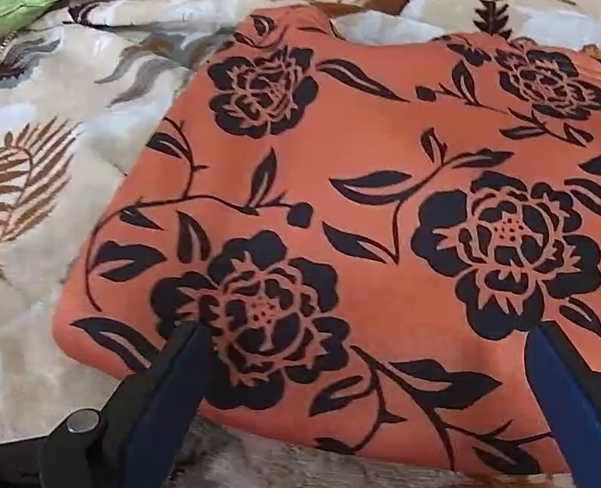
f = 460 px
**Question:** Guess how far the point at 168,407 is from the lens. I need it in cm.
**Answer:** 9.1 centimeters

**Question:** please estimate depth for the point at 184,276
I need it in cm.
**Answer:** 17.6 centimeters

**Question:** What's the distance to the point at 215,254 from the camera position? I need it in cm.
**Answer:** 18.9 centimeters

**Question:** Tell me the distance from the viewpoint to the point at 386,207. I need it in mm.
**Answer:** 178 millimeters

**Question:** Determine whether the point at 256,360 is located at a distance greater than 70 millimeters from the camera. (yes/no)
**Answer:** yes

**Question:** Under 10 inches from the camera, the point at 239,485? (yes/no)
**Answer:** yes

